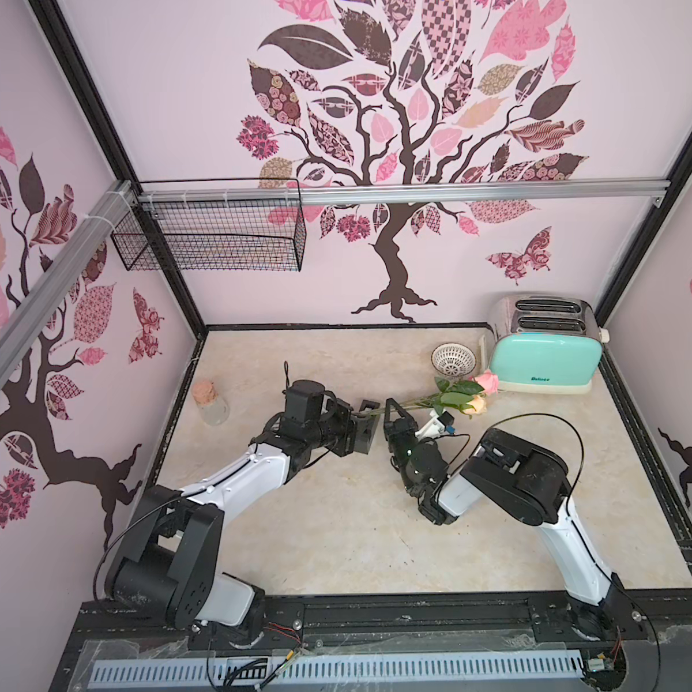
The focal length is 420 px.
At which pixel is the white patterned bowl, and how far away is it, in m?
(452, 358), 1.128 m
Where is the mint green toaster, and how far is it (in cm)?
(533, 354), 101.6 cm
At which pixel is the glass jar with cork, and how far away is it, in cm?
(214, 409), 98.4 cm
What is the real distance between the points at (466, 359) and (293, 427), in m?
0.569
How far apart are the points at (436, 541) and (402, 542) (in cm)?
7.0
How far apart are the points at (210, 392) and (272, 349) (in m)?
0.278
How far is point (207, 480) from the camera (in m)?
0.518
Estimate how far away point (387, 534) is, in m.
0.857
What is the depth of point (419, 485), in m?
0.779
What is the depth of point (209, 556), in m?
0.455
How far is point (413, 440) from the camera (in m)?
0.845
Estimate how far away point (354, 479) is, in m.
0.930
